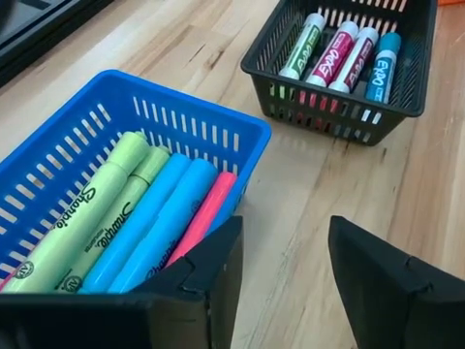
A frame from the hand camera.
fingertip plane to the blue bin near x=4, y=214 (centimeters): 4.5
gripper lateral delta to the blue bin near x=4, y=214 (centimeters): 14.0 left
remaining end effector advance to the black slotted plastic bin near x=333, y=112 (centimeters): 11.1
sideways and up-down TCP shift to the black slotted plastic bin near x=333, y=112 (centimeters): 3.8 right and 2.5 up
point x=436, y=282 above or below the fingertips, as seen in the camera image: below
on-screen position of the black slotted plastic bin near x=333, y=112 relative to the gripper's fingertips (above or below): above
